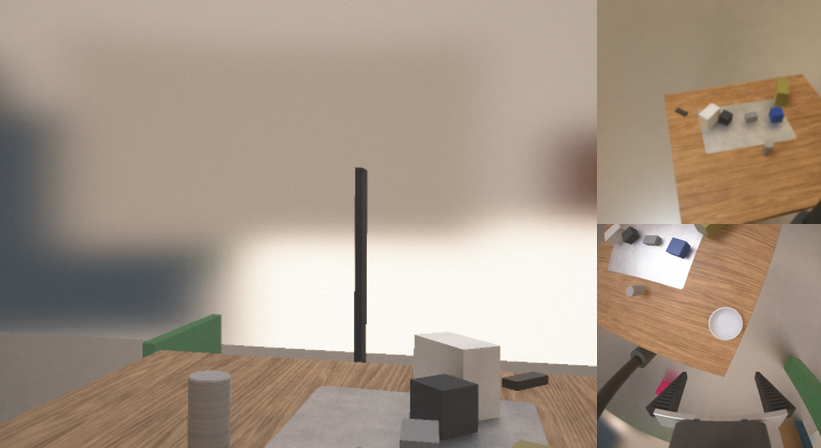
Find out if the bowl at pixel (x=725, y=323) is farther than 25 in from the camera
(A) Yes
(B) No
Answer: B
How far does the camera sit from the cylinder at pixel (x=635, y=290)?
(A) 28.4 in
(B) 13.3 in
Answer: B
depth from camera for the spot at (x=613, y=281)
(A) 15.4 in
(B) 7.2 in
(C) 1.5 in
(D) 3.3 in
Answer: A
What is the direct line distance between the bowl at pixel (x=725, y=323) and the cube at pixel (x=630, y=235)?
(A) 7.5 in
(B) 11.7 in
(C) 18.2 in
Answer: C
the block at pixel (x=678, y=247) or the spot at (x=743, y=314) nearer to camera
(A) the block at pixel (x=678, y=247)
(B) the spot at (x=743, y=314)
Answer: A
What depth does the camera see the cube at pixel (x=630, y=235) at?
(A) 11.0 in
(B) 36.6 in
(C) 66.7 in
(D) 20.0 in
Answer: A
Quick one: depth of the spot at (x=780, y=296)?
(A) 10.4 in
(B) 5.0 in
(C) 44.8 in
(D) 21.5 in
Answer: C
what is distance between the block at pixel (x=678, y=247) and the cylinder at pixel (x=635, y=290)
(A) 13.4 in
(B) 7.3 in
Answer: B
